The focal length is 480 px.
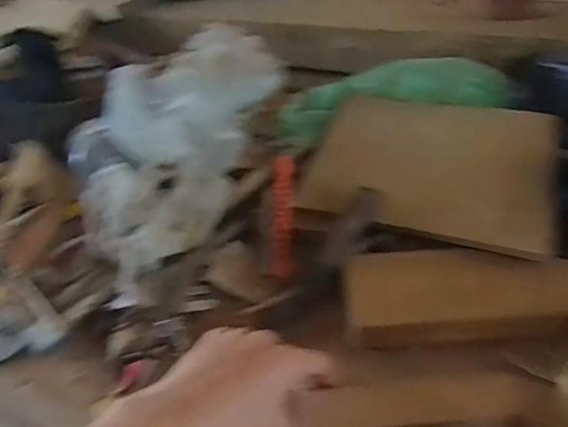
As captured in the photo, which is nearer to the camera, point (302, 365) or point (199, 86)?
point (302, 365)

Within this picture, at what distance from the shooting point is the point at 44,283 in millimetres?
623

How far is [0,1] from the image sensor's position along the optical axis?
1594 millimetres

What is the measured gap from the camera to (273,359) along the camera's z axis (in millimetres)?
338

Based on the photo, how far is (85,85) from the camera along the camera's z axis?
104.2 cm

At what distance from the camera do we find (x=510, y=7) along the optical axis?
42.18 inches

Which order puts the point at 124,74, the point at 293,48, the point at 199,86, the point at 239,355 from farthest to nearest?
the point at 293,48 → the point at 199,86 → the point at 124,74 → the point at 239,355

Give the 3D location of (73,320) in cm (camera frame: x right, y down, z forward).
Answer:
(-24.5, 12.4, 56.2)

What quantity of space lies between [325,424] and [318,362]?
0.06 meters

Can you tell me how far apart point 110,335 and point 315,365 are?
280 mm

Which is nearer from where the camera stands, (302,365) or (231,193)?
(302,365)

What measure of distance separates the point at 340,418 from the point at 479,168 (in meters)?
0.44

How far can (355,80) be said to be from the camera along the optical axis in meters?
0.77

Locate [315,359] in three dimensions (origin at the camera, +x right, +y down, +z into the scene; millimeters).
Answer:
(23, 108, 360)

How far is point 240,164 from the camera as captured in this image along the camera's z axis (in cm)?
71.0

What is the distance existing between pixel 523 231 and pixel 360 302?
0.882 feet

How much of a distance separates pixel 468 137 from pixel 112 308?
536mm

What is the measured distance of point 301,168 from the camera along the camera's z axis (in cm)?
72.8

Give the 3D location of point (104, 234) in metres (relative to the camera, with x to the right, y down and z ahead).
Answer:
(-0.216, 0.025, 0.582)

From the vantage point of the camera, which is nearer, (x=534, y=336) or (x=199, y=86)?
(x=534, y=336)

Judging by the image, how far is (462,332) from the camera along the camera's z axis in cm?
50.7

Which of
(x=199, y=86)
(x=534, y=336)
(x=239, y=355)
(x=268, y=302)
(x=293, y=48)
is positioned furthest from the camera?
(x=293, y=48)

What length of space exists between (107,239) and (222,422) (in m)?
0.34
